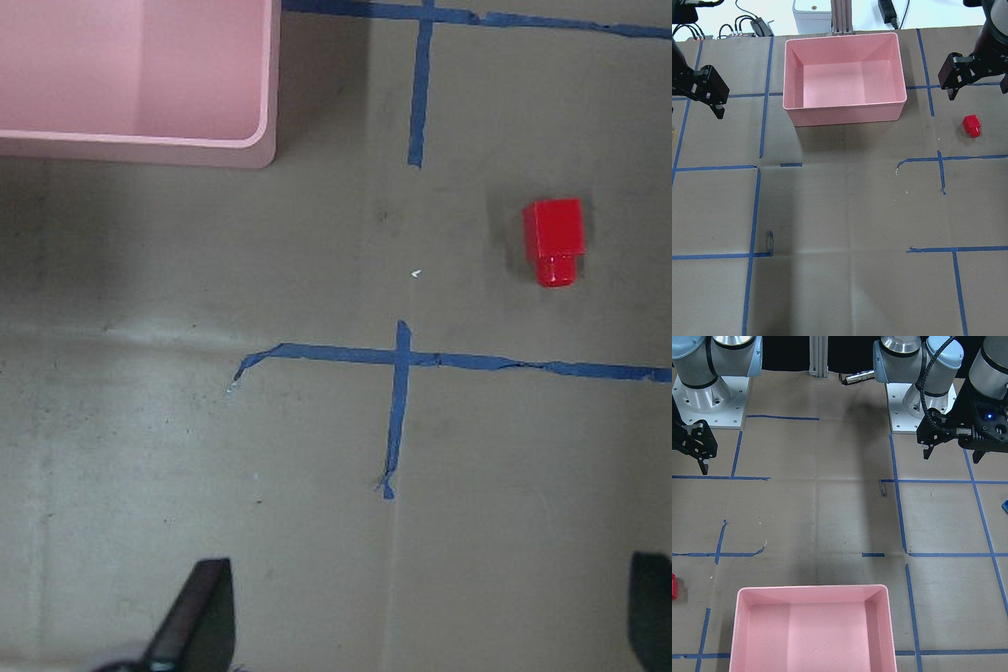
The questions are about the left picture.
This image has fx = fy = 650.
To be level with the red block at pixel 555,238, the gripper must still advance 279 millimeters.
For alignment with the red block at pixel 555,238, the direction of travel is right.
